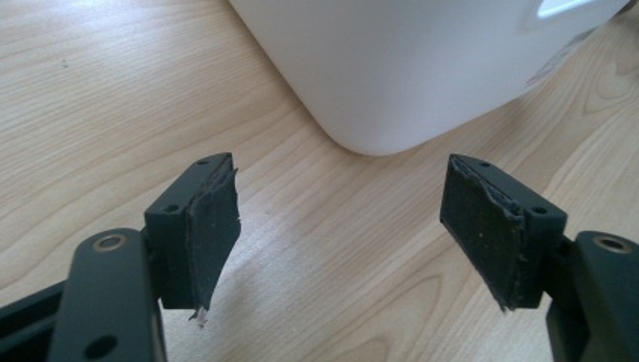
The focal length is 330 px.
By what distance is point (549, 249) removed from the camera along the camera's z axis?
0.073 m

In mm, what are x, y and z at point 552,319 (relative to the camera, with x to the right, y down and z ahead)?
(51, 30, 71)

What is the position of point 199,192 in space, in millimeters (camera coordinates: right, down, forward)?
(-30, 3, 82)

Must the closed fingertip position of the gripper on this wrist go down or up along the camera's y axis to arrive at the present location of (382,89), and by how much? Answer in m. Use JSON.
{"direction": "up", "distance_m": 0.032}

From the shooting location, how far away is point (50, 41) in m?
0.181

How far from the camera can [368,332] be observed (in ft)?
0.445

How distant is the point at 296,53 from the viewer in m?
0.161

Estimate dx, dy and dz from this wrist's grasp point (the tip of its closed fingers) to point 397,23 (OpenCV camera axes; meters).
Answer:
(0.020, -0.047, -0.002)

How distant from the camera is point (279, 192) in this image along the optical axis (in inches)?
6.31

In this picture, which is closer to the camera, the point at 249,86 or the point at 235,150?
the point at 235,150

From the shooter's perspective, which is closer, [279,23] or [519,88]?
[279,23]

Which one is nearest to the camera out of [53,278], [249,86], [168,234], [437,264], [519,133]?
[168,234]

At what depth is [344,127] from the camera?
0.522ft

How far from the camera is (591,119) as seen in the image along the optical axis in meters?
0.231

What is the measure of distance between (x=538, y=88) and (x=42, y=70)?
313 millimetres

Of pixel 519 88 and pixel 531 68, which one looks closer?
pixel 531 68

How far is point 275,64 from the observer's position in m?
0.188

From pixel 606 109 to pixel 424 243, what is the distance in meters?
0.198

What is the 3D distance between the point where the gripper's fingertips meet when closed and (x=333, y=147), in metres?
0.073

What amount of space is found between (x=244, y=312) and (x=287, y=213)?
4.7 centimetres

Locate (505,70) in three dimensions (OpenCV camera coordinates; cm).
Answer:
(8.5, -5.1, 14.8)

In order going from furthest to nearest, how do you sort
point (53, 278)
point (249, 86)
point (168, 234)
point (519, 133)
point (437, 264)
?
point (519, 133)
point (249, 86)
point (437, 264)
point (53, 278)
point (168, 234)

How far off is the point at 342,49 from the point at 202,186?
0.259ft

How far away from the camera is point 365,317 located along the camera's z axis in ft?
0.454

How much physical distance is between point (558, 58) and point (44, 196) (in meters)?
0.265

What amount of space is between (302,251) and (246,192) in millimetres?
39

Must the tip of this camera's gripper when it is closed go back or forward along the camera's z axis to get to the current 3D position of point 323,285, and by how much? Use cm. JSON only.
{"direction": "forward", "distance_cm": 3.4}
